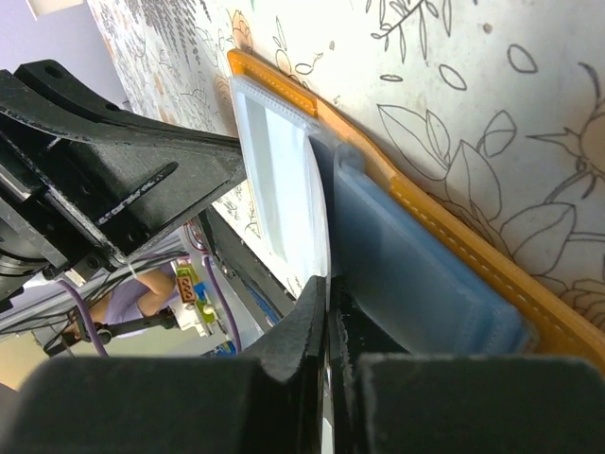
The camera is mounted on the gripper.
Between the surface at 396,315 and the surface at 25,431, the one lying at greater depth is the surface at 396,315.
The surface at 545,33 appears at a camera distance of 5.9 cm.
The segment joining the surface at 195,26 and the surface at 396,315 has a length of 17.0 cm.
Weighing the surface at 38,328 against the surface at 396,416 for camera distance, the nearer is the surface at 396,416.
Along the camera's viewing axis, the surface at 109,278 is 78.8 cm out.
